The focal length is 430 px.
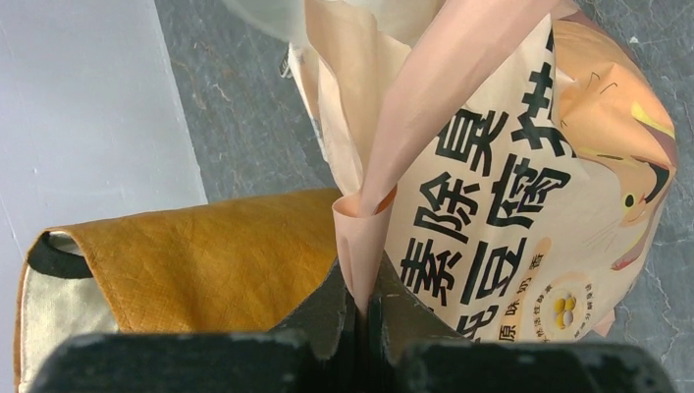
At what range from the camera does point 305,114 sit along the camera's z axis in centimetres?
46.3

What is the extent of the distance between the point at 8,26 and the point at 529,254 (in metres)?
0.639

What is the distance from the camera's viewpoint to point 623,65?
200 mm

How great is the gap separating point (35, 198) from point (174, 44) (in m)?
0.270

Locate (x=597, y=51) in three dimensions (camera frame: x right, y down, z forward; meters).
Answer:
(0.123, -0.071, 0.202)

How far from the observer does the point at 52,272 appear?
0.204 metres

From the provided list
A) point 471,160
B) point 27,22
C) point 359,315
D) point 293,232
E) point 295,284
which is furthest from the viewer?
point 27,22

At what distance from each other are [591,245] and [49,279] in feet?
0.853

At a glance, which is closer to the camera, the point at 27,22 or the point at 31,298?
the point at 31,298

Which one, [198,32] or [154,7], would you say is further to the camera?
[154,7]

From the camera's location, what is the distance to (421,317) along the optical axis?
0.276 feet

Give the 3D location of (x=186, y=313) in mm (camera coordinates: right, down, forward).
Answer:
(-64, 47, 173)

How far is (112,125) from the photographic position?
59.8 cm

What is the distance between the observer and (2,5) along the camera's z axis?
1.720ft

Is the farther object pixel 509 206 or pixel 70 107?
pixel 70 107

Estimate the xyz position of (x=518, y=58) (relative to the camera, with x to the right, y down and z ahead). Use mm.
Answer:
(59, -47, 143)

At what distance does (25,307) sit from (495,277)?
9.32 inches

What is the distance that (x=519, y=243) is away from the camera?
15.6cm

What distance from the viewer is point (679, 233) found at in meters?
0.252

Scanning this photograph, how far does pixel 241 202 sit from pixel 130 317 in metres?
0.106

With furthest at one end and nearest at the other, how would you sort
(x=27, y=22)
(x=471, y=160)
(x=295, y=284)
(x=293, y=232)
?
(x=27, y=22) > (x=293, y=232) > (x=295, y=284) > (x=471, y=160)

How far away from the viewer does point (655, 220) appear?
189mm

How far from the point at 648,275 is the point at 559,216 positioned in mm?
171
